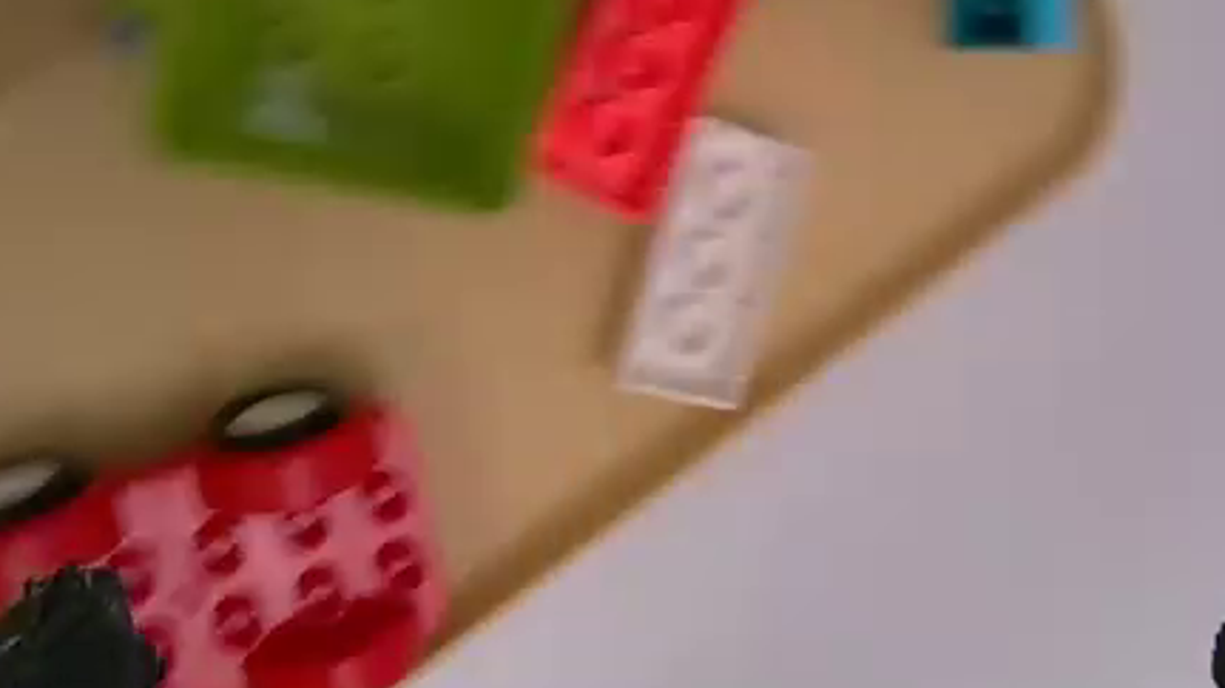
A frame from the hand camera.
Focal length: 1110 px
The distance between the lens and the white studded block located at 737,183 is 263 mm.
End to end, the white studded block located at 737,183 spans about 67 mm.
